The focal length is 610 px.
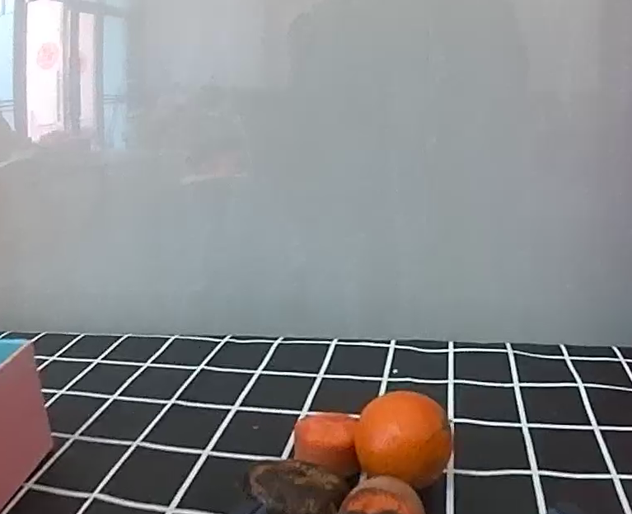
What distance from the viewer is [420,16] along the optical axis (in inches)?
16.02

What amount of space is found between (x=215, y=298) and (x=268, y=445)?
0.20 metres

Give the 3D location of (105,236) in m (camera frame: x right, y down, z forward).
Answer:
(-0.174, -0.022, 0.485)

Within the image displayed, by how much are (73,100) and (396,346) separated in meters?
0.32

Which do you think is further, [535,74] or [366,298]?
[366,298]

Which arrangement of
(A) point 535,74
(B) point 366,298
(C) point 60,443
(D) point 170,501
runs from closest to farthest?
(D) point 170,501, (C) point 60,443, (A) point 535,74, (B) point 366,298

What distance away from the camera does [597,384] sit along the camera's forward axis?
0.34 meters

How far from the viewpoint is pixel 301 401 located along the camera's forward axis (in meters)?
0.34

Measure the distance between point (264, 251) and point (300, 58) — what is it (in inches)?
5.72

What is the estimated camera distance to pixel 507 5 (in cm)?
39.3

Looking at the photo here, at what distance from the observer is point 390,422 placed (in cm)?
24.2

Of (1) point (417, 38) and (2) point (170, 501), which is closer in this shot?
(2) point (170, 501)

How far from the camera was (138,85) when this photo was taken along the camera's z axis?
45.4cm

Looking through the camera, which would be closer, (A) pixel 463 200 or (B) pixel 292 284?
(A) pixel 463 200

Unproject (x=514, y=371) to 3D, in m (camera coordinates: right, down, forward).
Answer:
(0.124, 0.070, 0.364)

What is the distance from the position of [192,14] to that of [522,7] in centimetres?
23.8

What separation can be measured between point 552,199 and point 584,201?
2.4 cm

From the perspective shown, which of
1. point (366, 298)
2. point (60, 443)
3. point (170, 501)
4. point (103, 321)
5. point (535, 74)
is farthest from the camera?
point (103, 321)

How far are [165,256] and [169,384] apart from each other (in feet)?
0.46

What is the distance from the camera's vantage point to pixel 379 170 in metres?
0.43

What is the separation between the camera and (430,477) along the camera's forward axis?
23.7 cm

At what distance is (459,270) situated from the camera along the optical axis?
437mm

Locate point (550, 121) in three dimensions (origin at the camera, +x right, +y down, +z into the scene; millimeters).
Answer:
(161, -100, 404)
